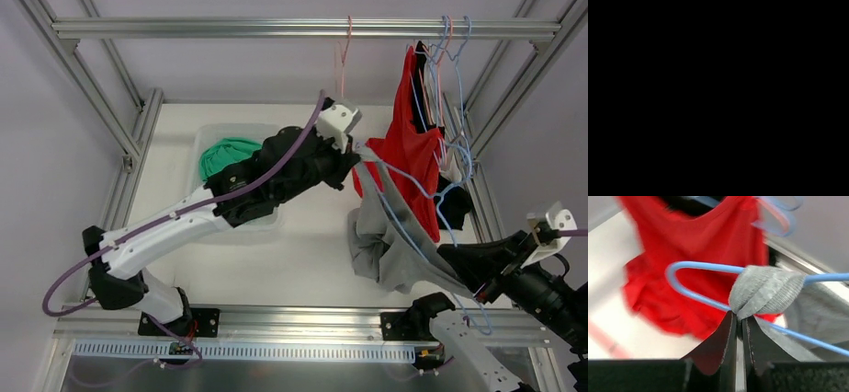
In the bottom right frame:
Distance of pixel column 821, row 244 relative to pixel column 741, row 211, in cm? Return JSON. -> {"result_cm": 44.5}
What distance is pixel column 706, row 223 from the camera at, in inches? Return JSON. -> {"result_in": 13.9}
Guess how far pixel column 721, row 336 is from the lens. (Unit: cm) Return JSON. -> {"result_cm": 10.1}
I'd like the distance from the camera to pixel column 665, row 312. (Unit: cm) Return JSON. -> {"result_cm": 55.7}
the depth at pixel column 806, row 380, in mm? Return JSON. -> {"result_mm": 32}
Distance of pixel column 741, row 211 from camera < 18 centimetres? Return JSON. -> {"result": false}
